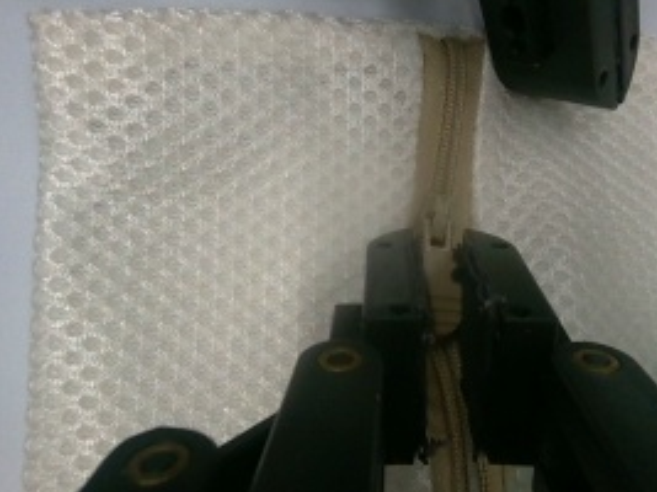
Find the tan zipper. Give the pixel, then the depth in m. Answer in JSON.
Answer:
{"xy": [451, 94], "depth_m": 0.116}

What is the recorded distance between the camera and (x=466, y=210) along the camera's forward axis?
0.099 m

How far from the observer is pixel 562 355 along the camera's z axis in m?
0.068

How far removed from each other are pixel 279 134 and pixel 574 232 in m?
0.069

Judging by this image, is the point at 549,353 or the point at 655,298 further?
the point at 655,298

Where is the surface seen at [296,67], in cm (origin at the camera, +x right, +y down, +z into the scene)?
(-0.6, -3.8, 11.5)

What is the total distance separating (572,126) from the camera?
119mm

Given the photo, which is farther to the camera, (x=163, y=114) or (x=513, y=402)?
(x=163, y=114)

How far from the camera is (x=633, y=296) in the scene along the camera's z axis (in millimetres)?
115

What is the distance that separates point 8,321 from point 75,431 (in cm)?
2.6

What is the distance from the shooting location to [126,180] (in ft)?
0.369

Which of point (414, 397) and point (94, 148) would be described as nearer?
point (414, 397)

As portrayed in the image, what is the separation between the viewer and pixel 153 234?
0.367 feet

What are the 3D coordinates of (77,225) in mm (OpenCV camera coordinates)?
(-49, -4, 112)

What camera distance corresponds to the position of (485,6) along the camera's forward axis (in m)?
0.101

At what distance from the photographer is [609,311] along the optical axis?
11.4cm

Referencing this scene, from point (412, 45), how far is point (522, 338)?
0.074 metres

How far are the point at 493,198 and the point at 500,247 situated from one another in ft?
0.084
